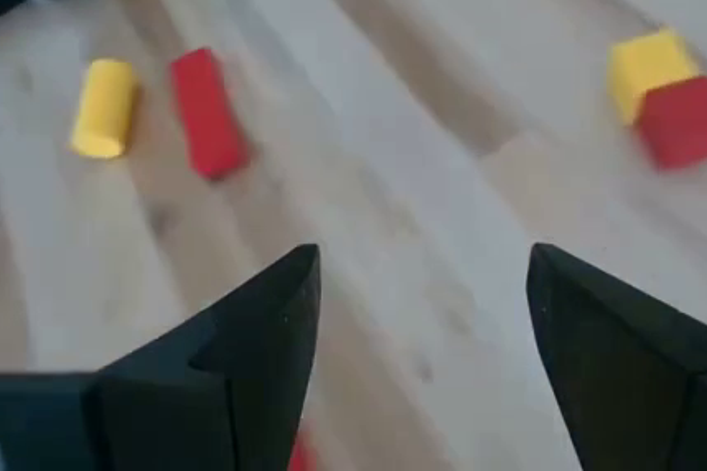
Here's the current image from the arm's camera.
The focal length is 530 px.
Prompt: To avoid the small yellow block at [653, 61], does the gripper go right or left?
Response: left

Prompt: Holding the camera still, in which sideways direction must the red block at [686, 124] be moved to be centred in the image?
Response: left

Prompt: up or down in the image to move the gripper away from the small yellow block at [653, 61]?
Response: down

